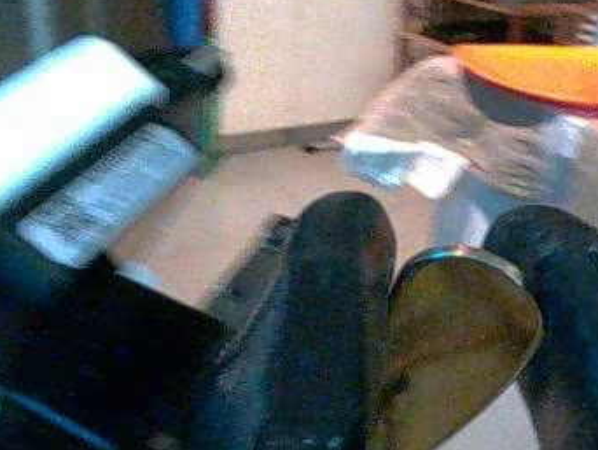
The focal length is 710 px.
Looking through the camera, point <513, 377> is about 8.8 centimeters away.
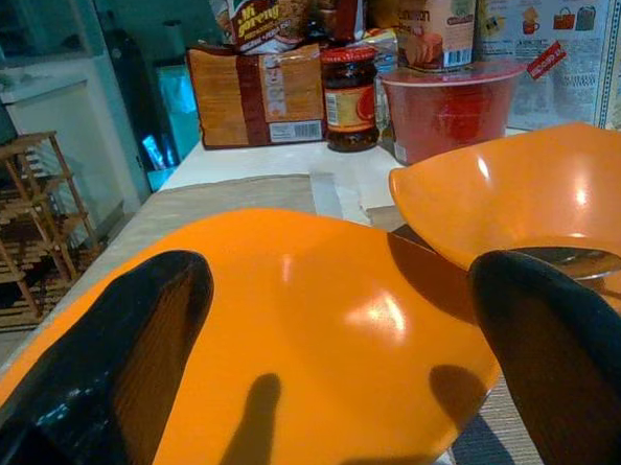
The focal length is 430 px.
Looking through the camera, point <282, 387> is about 18.8 centimeters away.
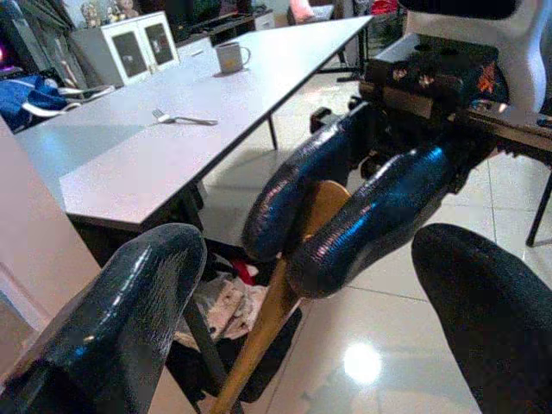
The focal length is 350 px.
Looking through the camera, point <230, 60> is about 112.0 centimeters away.
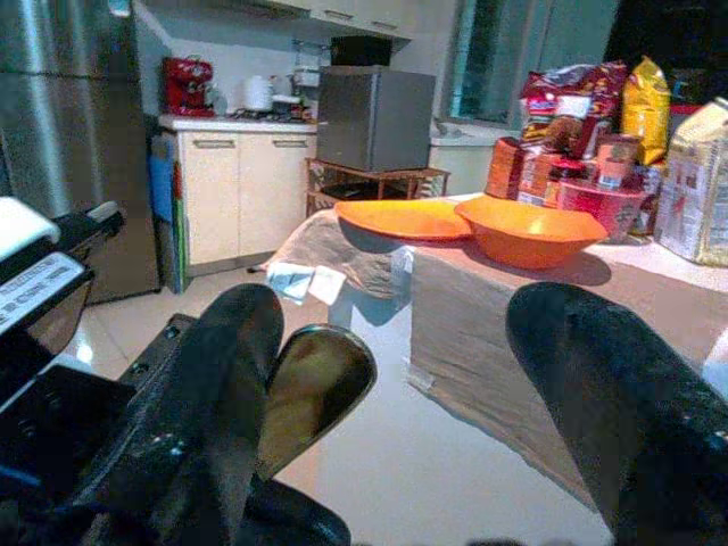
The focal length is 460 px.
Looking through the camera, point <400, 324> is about 68.9 centimeters away.
